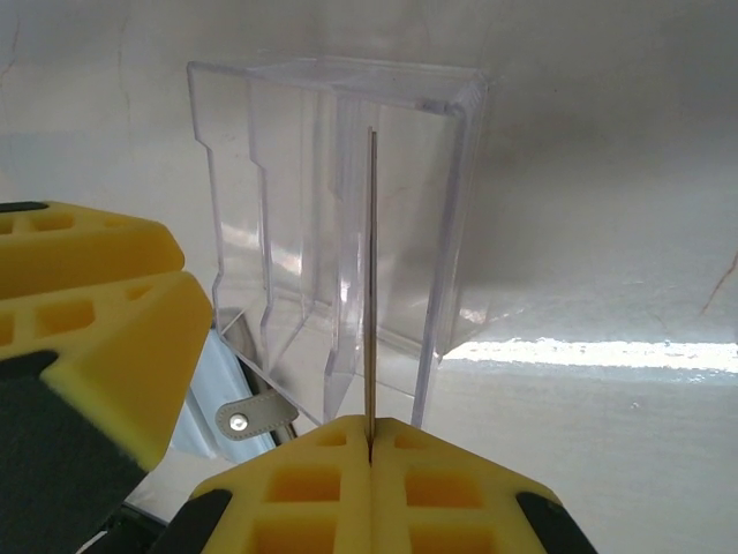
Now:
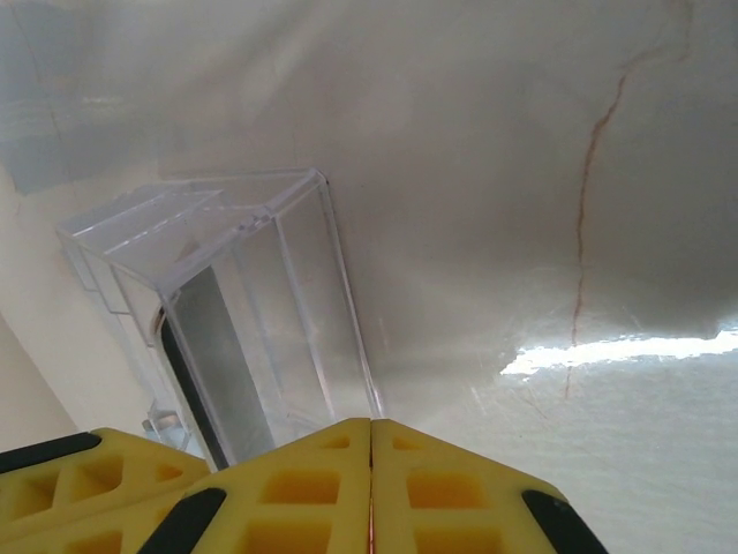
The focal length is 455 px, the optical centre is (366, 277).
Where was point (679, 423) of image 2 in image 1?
out of view
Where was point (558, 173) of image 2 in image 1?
out of view
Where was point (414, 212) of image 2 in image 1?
[609, 123]
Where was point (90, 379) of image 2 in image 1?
hidden
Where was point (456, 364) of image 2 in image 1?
[588, 277]
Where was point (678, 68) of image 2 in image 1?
out of view
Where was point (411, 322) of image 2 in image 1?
[553, 232]
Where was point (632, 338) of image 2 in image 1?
out of view
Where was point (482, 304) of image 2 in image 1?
[648, 219]
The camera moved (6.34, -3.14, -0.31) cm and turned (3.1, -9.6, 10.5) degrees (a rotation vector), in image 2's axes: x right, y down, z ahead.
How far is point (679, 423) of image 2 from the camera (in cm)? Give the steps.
Same point in image 1: out of view, so can't triangulate
Depth ~ 9.3 cm
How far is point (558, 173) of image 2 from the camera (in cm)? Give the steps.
Same point in image 1: out of view, so can't triangulate
Depth ~ 8.7 cm
